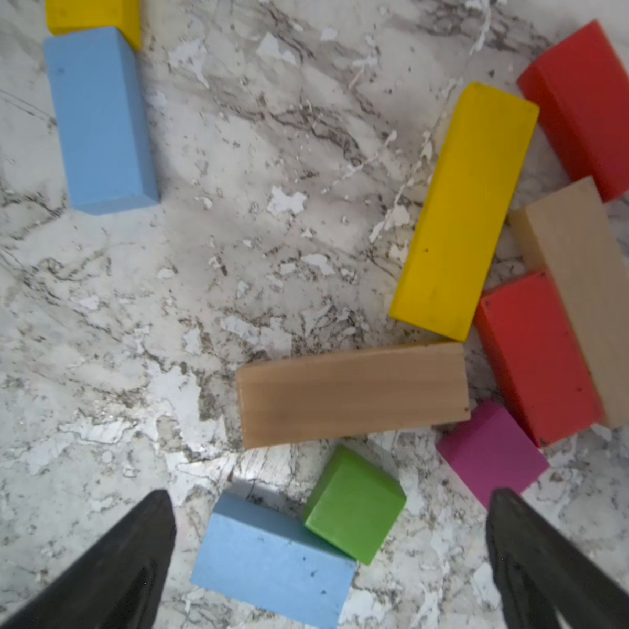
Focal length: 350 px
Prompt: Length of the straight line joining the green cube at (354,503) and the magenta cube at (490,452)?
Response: 57 millimetres.

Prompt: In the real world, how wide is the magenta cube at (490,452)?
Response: 30 millimetres.

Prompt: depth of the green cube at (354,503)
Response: 139 millimetres.

